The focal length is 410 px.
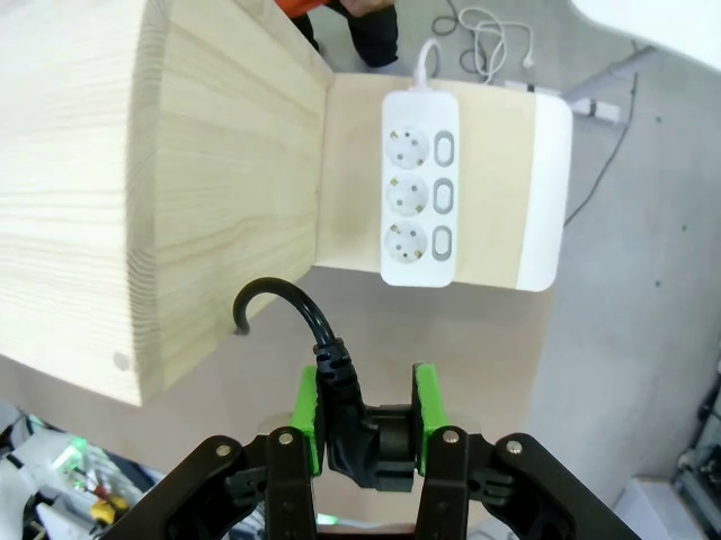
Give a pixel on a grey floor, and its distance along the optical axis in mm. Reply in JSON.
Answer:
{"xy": [632, 338], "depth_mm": 1325}

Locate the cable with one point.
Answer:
(272, 285)

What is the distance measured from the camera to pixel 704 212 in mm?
1183

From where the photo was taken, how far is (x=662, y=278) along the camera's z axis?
1.264m

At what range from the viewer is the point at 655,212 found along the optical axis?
4.006 feet

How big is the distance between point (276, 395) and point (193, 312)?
37.2 centimetres

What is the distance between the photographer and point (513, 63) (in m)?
1.185

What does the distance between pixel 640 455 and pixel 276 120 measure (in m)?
1.971

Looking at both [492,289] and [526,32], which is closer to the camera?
[492,289]

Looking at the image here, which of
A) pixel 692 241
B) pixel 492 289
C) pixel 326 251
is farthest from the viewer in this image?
pixel 692 241

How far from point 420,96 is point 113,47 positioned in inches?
10.91

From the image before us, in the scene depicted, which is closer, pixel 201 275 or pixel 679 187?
pixel 201 275

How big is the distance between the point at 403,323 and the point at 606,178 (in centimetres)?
117.8

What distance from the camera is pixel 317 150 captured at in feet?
1.212

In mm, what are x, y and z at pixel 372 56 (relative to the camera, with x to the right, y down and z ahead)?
(32, -631, 1041)

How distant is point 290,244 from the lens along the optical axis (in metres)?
0.324

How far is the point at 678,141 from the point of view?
1.148m

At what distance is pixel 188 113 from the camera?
153 mm

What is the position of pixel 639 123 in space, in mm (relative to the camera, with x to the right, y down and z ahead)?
(1009, -568, 1164)
